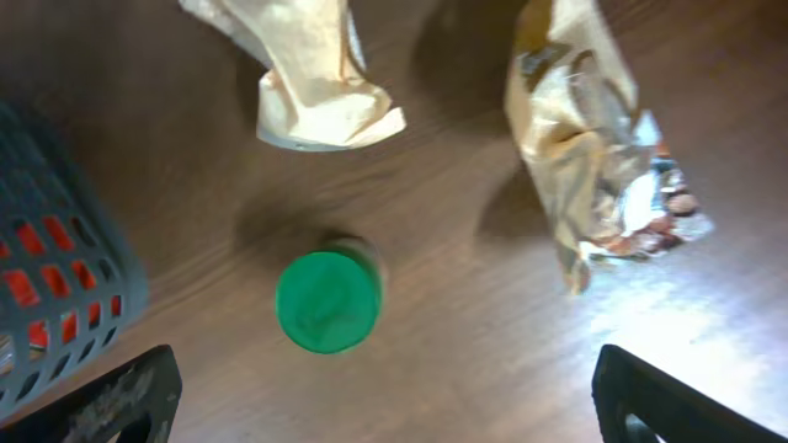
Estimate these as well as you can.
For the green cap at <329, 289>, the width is 2.6 inches.
